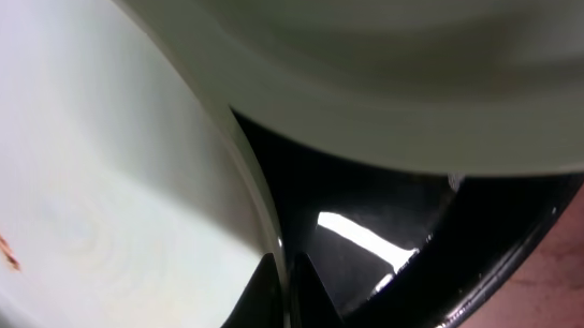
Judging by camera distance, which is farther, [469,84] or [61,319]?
[61,319]

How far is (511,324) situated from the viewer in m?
0.123

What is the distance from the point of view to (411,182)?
10.6 centimetres

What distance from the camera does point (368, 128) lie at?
0.103 m

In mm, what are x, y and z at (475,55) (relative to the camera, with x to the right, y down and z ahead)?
(48, -29, 92)

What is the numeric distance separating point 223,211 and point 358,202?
0.044 m

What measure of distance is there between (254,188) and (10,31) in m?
0.094

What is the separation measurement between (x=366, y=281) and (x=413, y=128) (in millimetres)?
55

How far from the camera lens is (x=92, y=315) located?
142mm

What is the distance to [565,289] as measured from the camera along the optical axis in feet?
0.375

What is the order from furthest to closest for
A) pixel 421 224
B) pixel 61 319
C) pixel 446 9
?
pixel 61 319 → pixel 421 224 → pixel 446 9

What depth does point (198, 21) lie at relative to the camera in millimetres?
101

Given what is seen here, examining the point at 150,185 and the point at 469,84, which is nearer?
the point at 469,84

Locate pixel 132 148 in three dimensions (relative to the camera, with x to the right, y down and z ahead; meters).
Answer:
(-0.053, -0.005, 0.115)

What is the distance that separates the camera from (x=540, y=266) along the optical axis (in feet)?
0.370

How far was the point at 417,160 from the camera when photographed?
0.104 metres

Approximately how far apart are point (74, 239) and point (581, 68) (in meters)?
0.172

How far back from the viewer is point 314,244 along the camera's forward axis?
0.392 feet

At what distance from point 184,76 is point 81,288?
100 mm

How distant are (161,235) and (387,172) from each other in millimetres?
81

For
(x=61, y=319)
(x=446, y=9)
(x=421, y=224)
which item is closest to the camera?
(x=446, y=9)

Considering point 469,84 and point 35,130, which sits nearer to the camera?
point 469,84

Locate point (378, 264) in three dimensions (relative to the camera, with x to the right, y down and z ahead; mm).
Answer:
(29, 33, 118)
